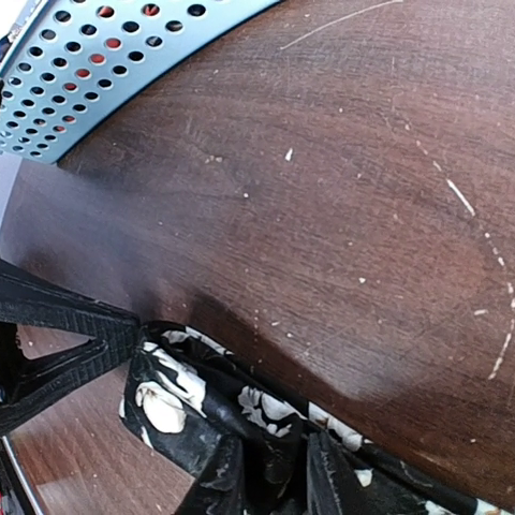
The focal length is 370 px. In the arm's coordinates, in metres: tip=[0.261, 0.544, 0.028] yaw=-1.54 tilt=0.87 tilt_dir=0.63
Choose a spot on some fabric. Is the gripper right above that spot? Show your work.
Fabric: pixel (263, 451)
Going straight down, the gripper lands at: (275, 450)
Gap right in the image ≈ 0.001 m
Gap up in the image ≈ 0.001 m
Image right, in the arm's axes = (cos(yaw), sin(yaw)) = (cos(-1.54), sin(-1.54)) = (0.031, -1.000)
Image up, in the arm's axes = (-sin(yaw), cos(yaw)) = (1.000, 0.031)
Move = gap right × image right + gap up × image up = 0.001 × (0.031, -1.000) + 0.001 × (1.000, 0.031) = (0.001, -0.001) m
Target = tip + move = (0.261, 0.544) + (0.001, -0.001) = (0.262, 0.543) m
Distance to move = √(0.001² + (-0.001)²) = 0.001 m
Lined up (within 0.02 m)? 0.001 < 0.02, so yes
